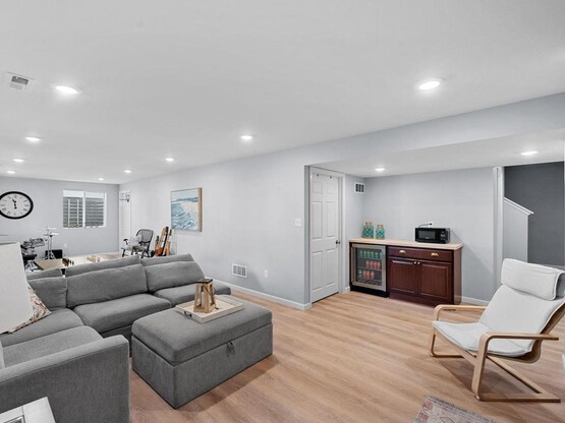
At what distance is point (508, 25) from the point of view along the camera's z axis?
5.19 feet

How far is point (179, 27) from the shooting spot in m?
1.48

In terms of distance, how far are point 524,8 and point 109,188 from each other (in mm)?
9988

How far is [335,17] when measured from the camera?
146 cm

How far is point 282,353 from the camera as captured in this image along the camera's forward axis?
2901 millimetres

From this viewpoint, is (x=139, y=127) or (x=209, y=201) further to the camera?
(x=209, y=201)

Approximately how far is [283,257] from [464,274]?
9.06ft

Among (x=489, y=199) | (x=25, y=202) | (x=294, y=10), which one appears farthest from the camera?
(x=25, y=202)

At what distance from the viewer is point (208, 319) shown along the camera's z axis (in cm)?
245

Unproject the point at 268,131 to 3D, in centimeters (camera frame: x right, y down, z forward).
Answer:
(-17, -94, 343)

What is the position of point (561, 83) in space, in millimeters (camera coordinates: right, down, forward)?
(2087, -960, 2299)

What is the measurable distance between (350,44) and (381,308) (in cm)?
362

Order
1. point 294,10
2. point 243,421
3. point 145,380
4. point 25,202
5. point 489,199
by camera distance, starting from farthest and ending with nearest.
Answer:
point 25,202 → point 489,199 → point 145,380 → point 243,421 → point 294,10

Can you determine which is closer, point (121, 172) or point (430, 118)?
point (430, 118)

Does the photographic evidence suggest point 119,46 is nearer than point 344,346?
Yes

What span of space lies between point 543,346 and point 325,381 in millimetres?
2448

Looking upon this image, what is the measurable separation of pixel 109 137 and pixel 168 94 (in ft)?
5.90

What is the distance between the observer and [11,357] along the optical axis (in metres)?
1.86

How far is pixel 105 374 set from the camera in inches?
63.6

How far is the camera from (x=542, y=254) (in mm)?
6778

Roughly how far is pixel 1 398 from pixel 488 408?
9.57 ft

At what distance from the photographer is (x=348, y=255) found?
5.26 meters

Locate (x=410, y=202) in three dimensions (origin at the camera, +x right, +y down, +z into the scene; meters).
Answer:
(2.22, -0.15, 5.22)
